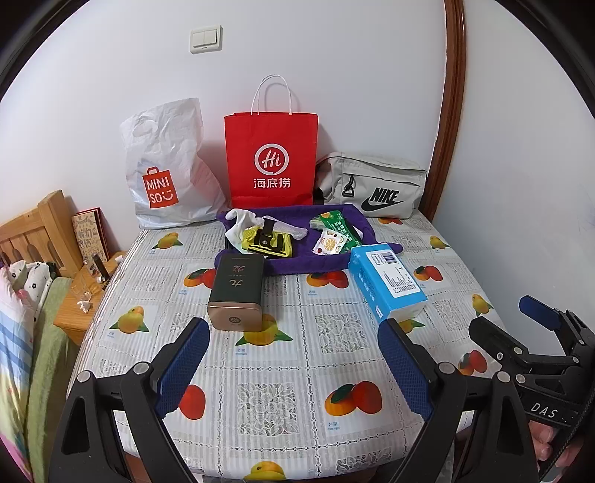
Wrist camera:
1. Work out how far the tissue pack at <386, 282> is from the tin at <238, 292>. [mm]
Roughly 243 mm in a straight line.
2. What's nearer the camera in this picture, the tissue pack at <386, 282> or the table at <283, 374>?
Going with the table.
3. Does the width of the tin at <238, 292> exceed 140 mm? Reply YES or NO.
NO
